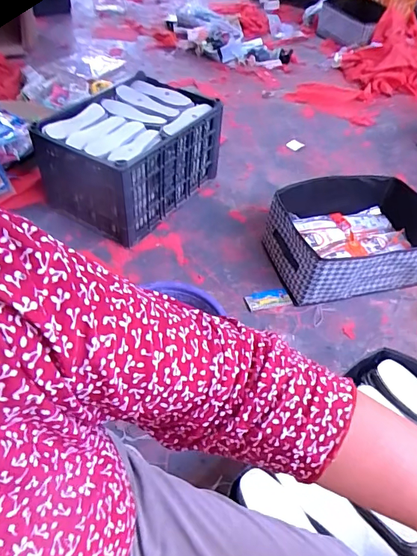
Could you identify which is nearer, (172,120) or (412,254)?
(412,254)

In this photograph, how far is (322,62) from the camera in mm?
2443

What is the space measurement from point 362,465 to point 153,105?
1.40 metres

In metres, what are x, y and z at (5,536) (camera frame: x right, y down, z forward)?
(-0.107, 0.137, 0.228)

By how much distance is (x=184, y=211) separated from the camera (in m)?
1.46

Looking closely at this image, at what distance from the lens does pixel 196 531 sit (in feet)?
1.34

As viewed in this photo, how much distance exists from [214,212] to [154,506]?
1.14m

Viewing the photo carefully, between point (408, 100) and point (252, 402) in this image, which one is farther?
point (408, 100)

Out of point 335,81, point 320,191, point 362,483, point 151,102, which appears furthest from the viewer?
point 335,81

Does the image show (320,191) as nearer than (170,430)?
No

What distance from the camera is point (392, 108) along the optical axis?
2.08m

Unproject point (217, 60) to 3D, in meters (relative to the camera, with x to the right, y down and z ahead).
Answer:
(0.056, -1.314, 2.594)

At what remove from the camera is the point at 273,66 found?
8.098 feet

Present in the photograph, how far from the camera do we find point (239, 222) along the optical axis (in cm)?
144.7

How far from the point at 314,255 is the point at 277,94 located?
1395mm

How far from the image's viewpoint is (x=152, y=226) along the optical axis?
4.697 ft

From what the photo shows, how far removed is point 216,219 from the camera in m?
1.45

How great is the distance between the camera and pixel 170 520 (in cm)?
41.8

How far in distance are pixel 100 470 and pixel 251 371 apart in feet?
0.42

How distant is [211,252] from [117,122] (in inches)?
20.67

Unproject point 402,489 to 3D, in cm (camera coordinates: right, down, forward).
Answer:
(14.1, 15.4, 31.2)

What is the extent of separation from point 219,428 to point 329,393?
0.09 metres

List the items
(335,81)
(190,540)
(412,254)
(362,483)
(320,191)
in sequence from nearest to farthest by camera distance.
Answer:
(362,483)
(190,540)
(412,254)
(320,191)
(335,81)
